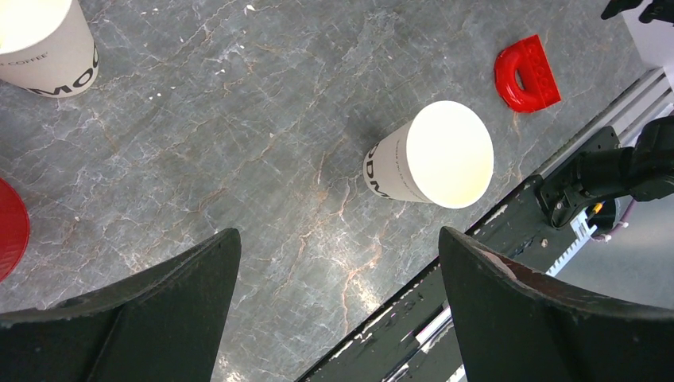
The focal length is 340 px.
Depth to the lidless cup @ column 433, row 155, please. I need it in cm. around 27.6 centimeters
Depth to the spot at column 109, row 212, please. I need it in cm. around 28.2 centimeters
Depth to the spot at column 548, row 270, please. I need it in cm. around 46.3 centimeters
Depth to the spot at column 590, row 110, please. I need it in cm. around 52.6 centimeters
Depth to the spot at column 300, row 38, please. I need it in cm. around 35.5 centimeters
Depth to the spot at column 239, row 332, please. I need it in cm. around 31.4 centimeters
